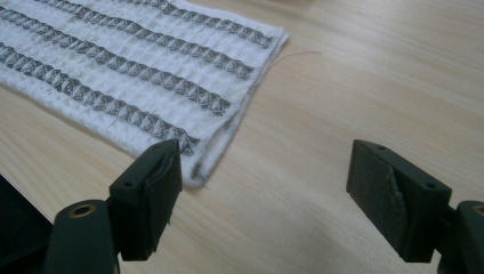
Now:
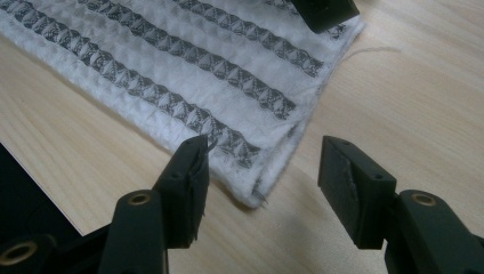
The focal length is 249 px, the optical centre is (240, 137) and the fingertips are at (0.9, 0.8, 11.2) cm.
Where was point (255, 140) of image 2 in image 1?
[195, 134]
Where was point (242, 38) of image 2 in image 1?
[187, 56]
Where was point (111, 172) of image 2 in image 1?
[80, 174]
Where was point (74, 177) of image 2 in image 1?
[49, 181]
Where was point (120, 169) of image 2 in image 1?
[87, 170]
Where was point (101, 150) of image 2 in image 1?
[70, 156]
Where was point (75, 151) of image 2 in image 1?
[50, 160]
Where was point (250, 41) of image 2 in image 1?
[194, 58]
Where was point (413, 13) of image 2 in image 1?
[331, 21]
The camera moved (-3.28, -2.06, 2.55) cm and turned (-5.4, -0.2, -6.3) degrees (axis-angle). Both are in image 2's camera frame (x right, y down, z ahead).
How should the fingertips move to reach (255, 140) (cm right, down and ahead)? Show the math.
In image 1: (195, 134)
Lens distortion: small
Without the rotation = (195, 134) rotated by (5.4, 0.2, 6.3) degrees = (198, 106)
Parallax in x = 198 - 255 = -57 px
Pixels from centre = 198 - 240 = -42 px
Depth = (focal length × move right - pixels from centre × move ahead) / parallax = (249 × (-3.28) - (-42) × 2.55) / (-57) = (-816.72 - (-107.1)) / (-57) = -709.62 / (-57) = 12.4 cm
Right of the camera = (x - centre x) × depth / focal length = (255 - 240) × 12.4 / 249 = 0.7 cm
Down from the camera = (y - centre y) × depth / focal length = (140 - 137) × 12.4 / 249 = 0.1 cm
Offset = (right, down, depth) - fingertips = (0.7, 0.1, 12.4) - (0.9, 0.8, 11.2) = (-0.2, -0.7, 1.2) cm
Would closing now pinch that exact spot? maybe
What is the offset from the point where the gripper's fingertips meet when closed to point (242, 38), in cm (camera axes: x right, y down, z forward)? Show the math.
In image 1: (187, 56)
Lens distortion: small
Without the rotation = (187, 56) rotated by (5.4, 0.2, 6.3) degrees = (197, 24)
Parallax in x = 197 - 242 = -45 px
Pixels from centre = 197 - 240 = -43 px
Depth = (focal length × move right - pixels from centre × move ahead) / parallax = (249 × (-3.28) - (-43) × 2.55) / (-45) = (-816.72 - (-109.65)) / (-45) = -707.07 / (-45) = 15.7 cm
Right of the camera = (x - centre x) × depth / focal length = (242 - 240) × 15.7 / 249 = 0.1 cm
Down from the camera = (y - centre y) × depth / focal length = (38 - 137) × 15.7 / 249 = -6.2 cm
Offset = (right, down, depth) - fingertips = (0.1, -6.2, 15.7) - (0.9, 0.8, 11.2) = (-0.8, -7.0, 4.5) cm
Would closing now pinch that exact spot? no
